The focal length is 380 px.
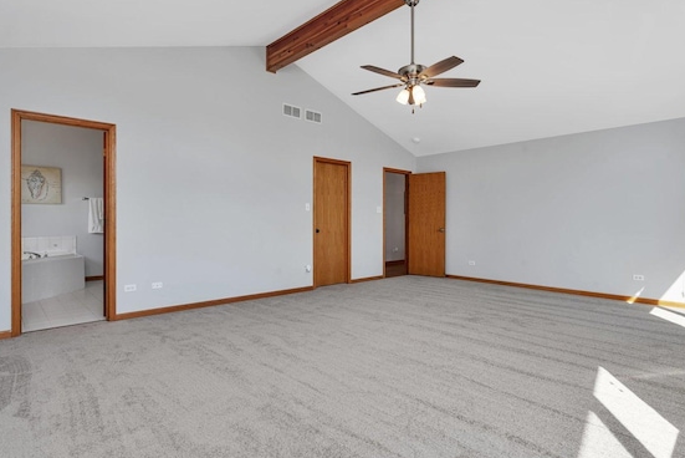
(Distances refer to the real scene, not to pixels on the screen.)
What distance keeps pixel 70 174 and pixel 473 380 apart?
7641mm

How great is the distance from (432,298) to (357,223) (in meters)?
2.08

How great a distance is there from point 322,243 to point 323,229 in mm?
237

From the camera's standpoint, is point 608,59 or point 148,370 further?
point 608,59

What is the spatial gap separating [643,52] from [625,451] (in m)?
4.14

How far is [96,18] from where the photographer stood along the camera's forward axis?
3.50 meters

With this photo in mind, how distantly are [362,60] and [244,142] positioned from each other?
2034 millimetres

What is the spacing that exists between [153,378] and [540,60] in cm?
517

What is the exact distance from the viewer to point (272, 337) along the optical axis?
12.2 feet

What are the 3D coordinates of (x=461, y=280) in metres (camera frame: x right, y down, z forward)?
(2.30, 0.99, 7.28)

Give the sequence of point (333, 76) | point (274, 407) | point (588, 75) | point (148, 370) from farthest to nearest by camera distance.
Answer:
point (333, 76) > point (588, 75) > point (148, 370) > point (274, 407)

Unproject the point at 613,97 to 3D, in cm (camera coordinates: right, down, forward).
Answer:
(355, -172, 491)

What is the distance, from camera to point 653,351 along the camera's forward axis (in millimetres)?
3301

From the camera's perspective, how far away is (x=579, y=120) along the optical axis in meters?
5.57

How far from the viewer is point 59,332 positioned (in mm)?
3913

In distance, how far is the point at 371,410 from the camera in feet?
7.56

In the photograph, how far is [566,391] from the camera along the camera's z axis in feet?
8.31

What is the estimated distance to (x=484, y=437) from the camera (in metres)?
2.00

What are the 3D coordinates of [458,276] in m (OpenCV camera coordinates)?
(2.29, 0.95, 7.48)

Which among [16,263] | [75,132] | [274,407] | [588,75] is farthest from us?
[75,132]

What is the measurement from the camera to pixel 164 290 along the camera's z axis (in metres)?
4.74

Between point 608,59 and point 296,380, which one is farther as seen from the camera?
point 608,59
